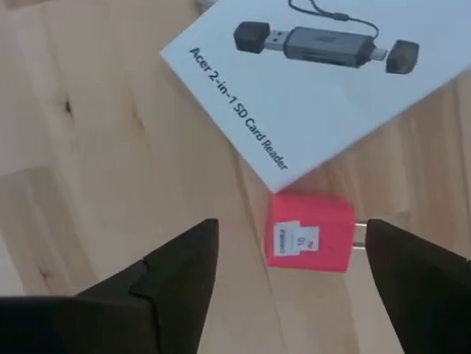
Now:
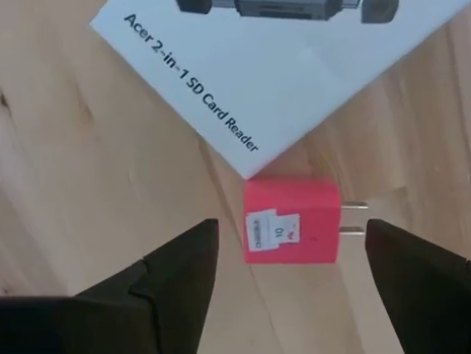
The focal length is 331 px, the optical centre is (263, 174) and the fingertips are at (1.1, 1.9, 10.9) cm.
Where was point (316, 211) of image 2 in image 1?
[333, 225]
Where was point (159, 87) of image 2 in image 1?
[210, 109]
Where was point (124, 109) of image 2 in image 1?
[171, 123]
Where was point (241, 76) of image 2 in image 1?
[281, 106]
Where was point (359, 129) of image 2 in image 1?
[373, 159]
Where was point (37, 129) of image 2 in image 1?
[94, 135]
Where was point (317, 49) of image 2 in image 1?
[346, 90]
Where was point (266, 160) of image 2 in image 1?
[293, 178]
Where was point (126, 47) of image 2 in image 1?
[186, 73]
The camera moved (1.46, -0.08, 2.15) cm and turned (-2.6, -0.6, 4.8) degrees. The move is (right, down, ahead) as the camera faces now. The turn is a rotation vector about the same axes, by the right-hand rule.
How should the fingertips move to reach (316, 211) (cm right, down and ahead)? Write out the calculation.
Same point in image 1: (333, 225)
Lens distortion: small
Corrected for the turn = (333, 225) rotated by (2.6, 0.6, -4.8) degrees = (340, 204)
Parallax in x = 340 - 316 = 24 px
Pixels from centre = 340 - 263 = 77 px
Depth = (focal length * move right - pixels from centre * move ahead) / parallax = (331 * 1.46 - 77 * 2.15) / 24 = (483.26 - 165.55) / 24 = 317.71 / 24 = 13.2 cm
Right of the camera = (x - centre x) * depth / focal length = (316 - 263) * 13.2 / 331 = 2.1 cm
Down from the camera = (y - centre y) * depth / focal length = (211 - 174) * 13.2 / 331 = 1.5 cm
Offset = (right, down, depth) - fingertips = (2.1, 1.5, 13.2) - (1.1, 1.9, 10.9) = (1.0, -0.4, 2.3) cm
Between the fingers? no
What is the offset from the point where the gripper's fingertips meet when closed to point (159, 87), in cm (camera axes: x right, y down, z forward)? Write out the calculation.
Same point in image 1: (210, 109)
Lens distortion: small
Corrected for the turn = (210, 109) rotated by (2.6, 0.6, -4.8) degrees = (207, 98)
Parallax in x = 207 - 159 = 48 px
Pixels from centre = 207 - 263 = -56 px
Depth = (focal length * move right - pixels from centre * move ahead) / parallax = (331 * 1.46 - (-56) * 2.15) / 48 = (483.26 - (-120.4)) / 48 = 603.66 / 48 = 12.6 cm
Right of the camera = (x - centre x) * depth / focal length = (159 - 263) * 12.6 / 331 = -4.0 cm
Down from the camera = (y - centre y) * depth / focal length = (87 - 174) * 12.6 / 331 = -3.3 cm
Offset = (right, down, depth) - fingertips = (-4.0, -3.3, 12.6) - (1.1, 1.9, 10.9) = (-5.1, -5.2, 1.7) cm
Between the fingers? no
